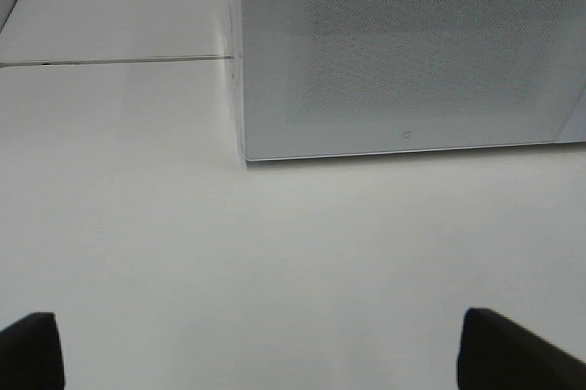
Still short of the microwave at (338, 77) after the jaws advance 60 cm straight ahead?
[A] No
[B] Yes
A
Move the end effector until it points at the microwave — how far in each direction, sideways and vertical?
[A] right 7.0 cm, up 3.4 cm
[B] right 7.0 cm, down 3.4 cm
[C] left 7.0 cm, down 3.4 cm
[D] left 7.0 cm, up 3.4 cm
A
